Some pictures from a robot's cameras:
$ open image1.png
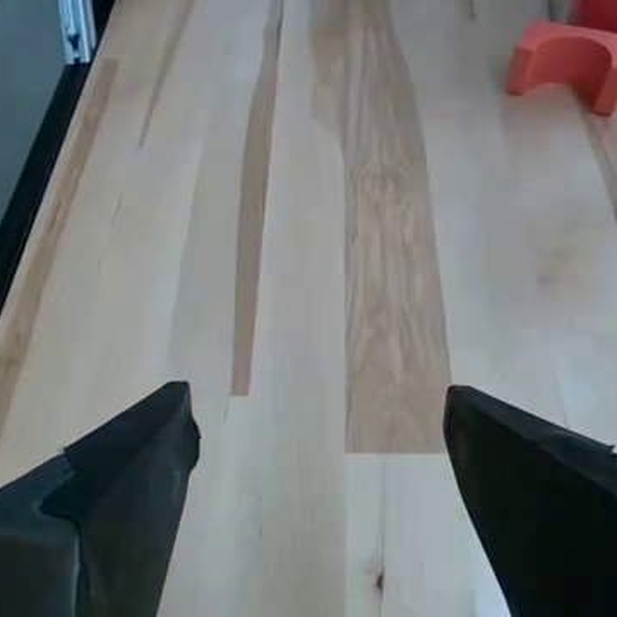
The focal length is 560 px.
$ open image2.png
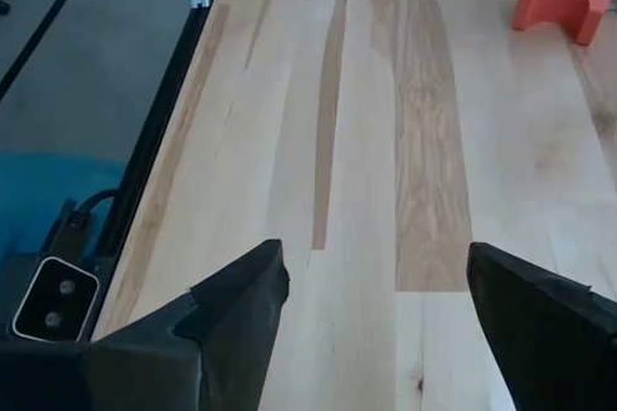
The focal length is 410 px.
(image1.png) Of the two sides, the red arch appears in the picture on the right.
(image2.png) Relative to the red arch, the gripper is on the left.
